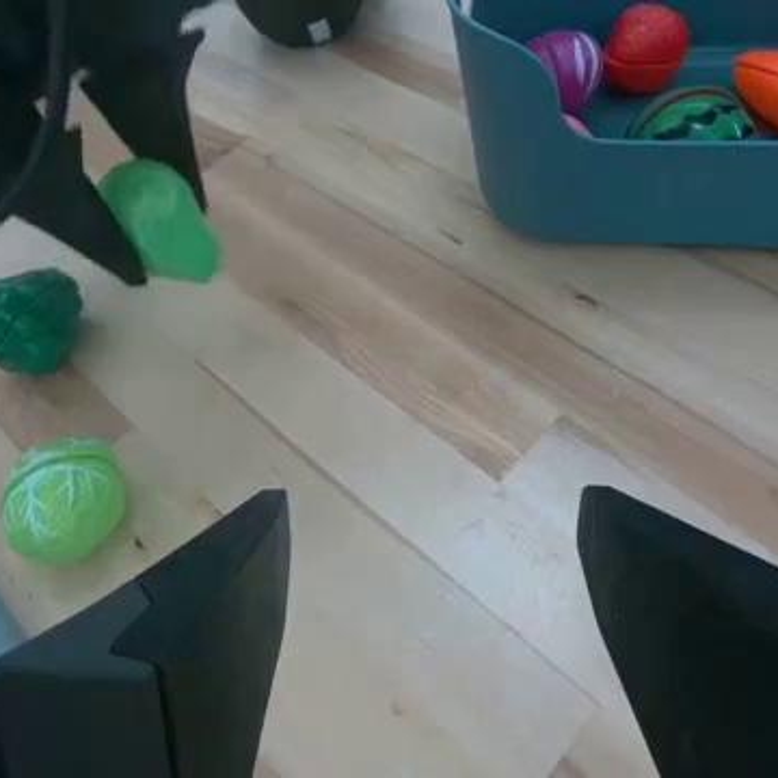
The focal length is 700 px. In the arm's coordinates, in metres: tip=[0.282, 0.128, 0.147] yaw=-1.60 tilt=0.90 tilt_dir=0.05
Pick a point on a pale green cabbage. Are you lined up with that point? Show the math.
Pale green cabbage: pixel (61, 500)
Going straight down, the gripper lands at: (448, 680)
Offset right in the picture ≈ -0.145 m
Offset up in the picture ≈ 0.062 m
Picture right, in the arm's axes = (cos(yaw), sin(yaw)) = (cos(-1.60), sin(-1.60)) = (-0.029, -1.000)
Picture up, in the arm's axes = (-sin(yaw), cos(yaw)) = (1.000, -0.029)
Move = offset right × picture right + offset up × picture up = -0.145 × (-0.029, -1.000) + 0.062 × (1.000, -0.029) = (0.066, 0.143) m
Target = tip + move = (0.282, 0.128) + (0.066, 0.143) = (0.348, 0.271) m
Distance to move = √(0.066² + 0.143²) = 0.157 m
Lined up (within 0.02 m)? 0.157 ≥ 0.02, so no
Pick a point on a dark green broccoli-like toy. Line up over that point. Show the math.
Dark green broccoli-like toy: pixel (24, 318)
Going straight down, the gripper lands at: (448, 680)
Offset right in the picture ≈ -0.189 m
Offset up in the picture ≈ 0.157 m
Picture right, in the arm's axes = (cos(yaw), sin(yaw)) = (cos(-1.60), sin(-1.60)) = (-0.029, -1.000)
Picture up, in the arm's axes = (-sin(yaw), cos(yaw)) = (1.000, -0.029)
Move = offset right × picture right + offset up × picture up = -0.189 × (-0.029, -1.000) + 0.157 × (1.000, -0.029) = (0.162, 0.184) m
Target = tip + move = (0.282, 0.128) + (0.162, 0.184) = (0.444, 0.312) m
Distance to move = √(0.162² + 0.184²) = 0.245 m
Lined up before moving (within 0.02 m)? 0.245 ≥ 0.02, so no
